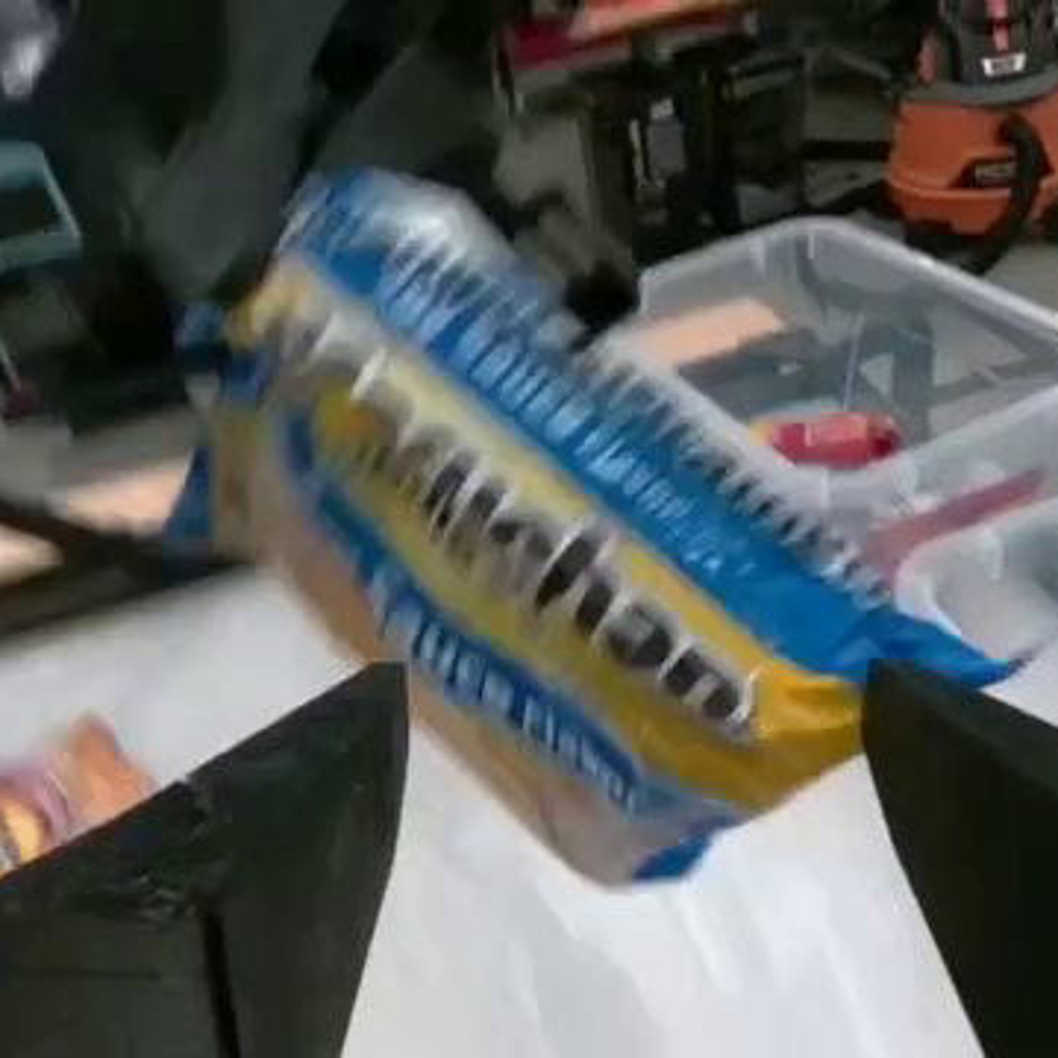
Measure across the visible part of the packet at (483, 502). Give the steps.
Actual span ≈ 10.3 cm
Edge pixels: (251, 301), (804, 780)
Apparent span = sqrt((804 - 251)^2 + (780 - 301)^2) = 732 px
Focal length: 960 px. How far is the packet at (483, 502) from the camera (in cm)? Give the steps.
Distance = focal length * actual span / apparent span = 960 * 10.3 / 732 = 13.5 cm
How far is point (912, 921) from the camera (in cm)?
40.9
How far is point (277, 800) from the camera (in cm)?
7.0
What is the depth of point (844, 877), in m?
0.431
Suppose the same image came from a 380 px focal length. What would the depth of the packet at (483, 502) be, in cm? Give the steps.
Distance = focal length * actual span / apparent span = 380 * 10.3 / 732 = 5.3 cm
